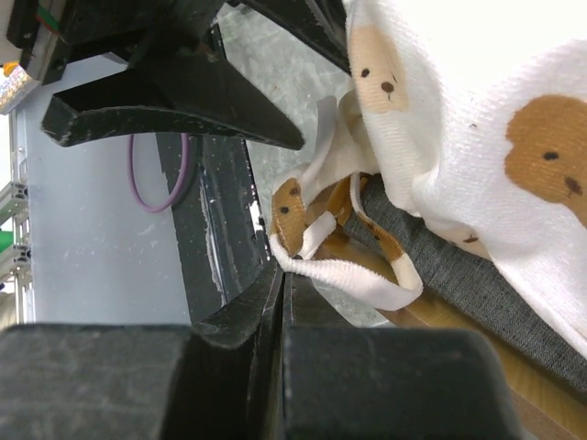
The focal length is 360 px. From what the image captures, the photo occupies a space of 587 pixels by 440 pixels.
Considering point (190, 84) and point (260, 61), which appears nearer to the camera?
point (190, 84)

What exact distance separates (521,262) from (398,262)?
5.1 cm

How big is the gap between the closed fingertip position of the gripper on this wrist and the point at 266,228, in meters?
0.19

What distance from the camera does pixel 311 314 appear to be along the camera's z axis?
85mm

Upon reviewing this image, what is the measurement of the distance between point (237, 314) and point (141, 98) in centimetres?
10.1

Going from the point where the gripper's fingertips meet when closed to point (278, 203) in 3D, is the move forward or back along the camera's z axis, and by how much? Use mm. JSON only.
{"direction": "back", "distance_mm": 21}

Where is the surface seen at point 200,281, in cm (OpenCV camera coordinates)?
(-10.5, 6.7, 37.6)

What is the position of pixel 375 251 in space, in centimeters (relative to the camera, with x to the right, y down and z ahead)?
(3.7, 1.7, 18.1)

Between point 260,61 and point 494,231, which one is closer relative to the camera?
point 494,231

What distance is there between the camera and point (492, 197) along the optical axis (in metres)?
0.10

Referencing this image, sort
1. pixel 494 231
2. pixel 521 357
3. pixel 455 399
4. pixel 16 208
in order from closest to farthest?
pixel 455 399 → pixel 494 231 → pixel 521 357 → pixel 16 208

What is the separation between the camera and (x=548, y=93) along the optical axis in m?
0.07

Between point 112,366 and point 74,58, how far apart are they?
0.481 ft

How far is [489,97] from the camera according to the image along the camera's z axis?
0.08 m

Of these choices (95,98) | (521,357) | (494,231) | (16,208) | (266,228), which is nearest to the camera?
(494,231)

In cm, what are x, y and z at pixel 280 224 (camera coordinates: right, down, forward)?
(-0.7, 0.2, 12.5)

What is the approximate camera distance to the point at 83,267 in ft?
1.69

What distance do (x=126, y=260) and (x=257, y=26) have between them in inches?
12.62

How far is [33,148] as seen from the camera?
66.4 centimetres

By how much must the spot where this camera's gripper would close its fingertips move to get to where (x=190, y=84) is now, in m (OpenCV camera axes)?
(-0.045, -0.079, 0.014)

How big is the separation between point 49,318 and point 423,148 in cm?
65.2

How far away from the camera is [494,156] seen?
8.8 centimetres

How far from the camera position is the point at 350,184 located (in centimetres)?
18.1

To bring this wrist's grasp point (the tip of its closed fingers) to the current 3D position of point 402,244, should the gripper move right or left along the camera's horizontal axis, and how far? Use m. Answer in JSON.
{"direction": "right", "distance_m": 0.057}

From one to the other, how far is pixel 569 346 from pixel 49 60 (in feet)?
0.73

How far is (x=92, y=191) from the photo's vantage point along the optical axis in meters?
0.52

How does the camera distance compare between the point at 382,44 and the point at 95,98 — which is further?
the point at 95,98
